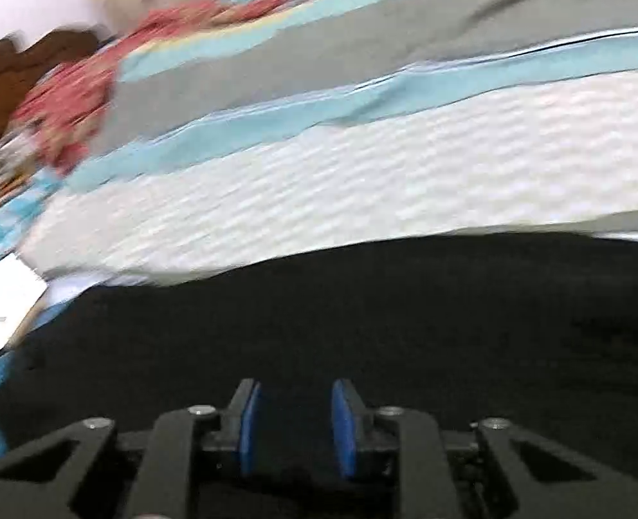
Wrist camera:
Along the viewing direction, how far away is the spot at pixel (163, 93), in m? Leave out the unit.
0.843
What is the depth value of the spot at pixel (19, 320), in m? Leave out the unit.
0.484
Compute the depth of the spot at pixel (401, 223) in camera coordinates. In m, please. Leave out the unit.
0.398
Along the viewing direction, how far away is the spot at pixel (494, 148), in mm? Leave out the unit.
414
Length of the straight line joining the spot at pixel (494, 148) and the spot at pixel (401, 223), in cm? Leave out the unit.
11.9
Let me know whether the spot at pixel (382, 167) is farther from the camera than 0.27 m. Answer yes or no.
yes
